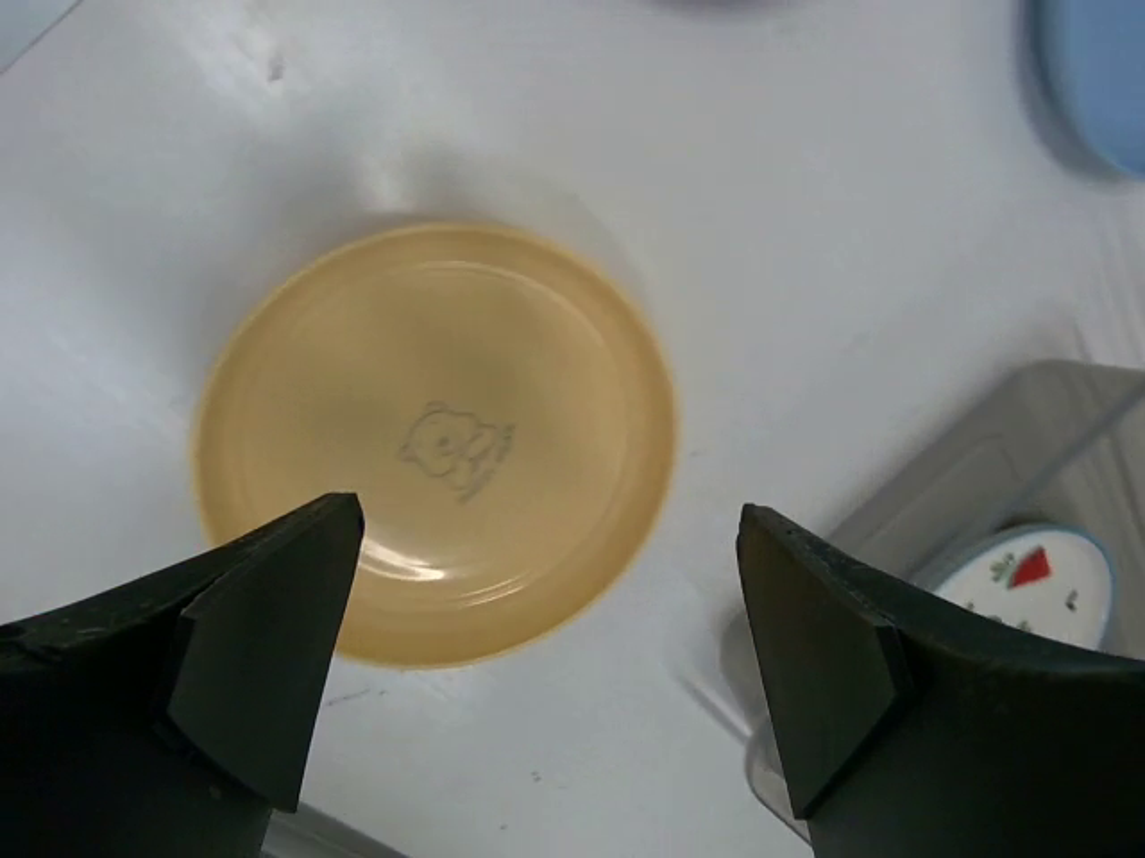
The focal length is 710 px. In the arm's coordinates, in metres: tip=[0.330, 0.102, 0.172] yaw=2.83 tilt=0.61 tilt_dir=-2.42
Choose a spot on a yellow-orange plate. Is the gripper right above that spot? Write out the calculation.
Yellow-orange plate: at (451, 374)
Spot straight below the gripper: (430, 345)
Gap right in the picture: about 0.008 m
Gap up in the picture: about -0.012 m
Picture right, in the arm's axes = (cos(yaw), sin(yaw)) = (cos(2.83), sin(2.83)) = (-0.952, 0.307)
Picture up, in the arm's axes = (-sin(yaw), cos(yaw)) = (-0.307, -0.952)
Move = gap right * picture right + gap up * picture up = 0.008 * (-0.952, 0.307) + (-0.012) * (-0.307, -0.952) = (-0.004, 0.014) m
Goal = tip + move = (0.330, 0.102) + (-0.004, 0.014) = (0.326, 0.116) m
Length of the move = sqrt((-0.004)^2 + 0.014^2) = 0.015 m
Lined up (within 0.02 m)? 0.015 < 0.02, so yes
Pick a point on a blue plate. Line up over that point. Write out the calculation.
Blue plate: at (1092, 40)
Spot straight below the gripper: (430, 345)
Gap right in the picture: about 0.318 m
Gap up in the picture: about 0.128 m
Picture right, in the arm's axes = (cos(yaw), sin(yaw)) = (cos(2.83), sin(2.83)) = (-0.952, 0.307)
Picture up, in the arm's axes = (-sin(yaw), cos(yaw)) = (-0.307, -0.952)
Move = gap right * picture right + gap up * picture up = 0.318 * (-0.952, 0.307) + 0.128 * (-0.307, -0.952) = (-0.342, -0.024) m
Goal = tip + move = (0.330, 0.102) + (-0.342, -0.024) = (-0.012, 0.078) m
Length of the move = sqrt((-0.342)^2 + (-0.024)^2) = 0.343 m
Lined up already (within 0.02 m)? 0.343 >= 0.02, so no
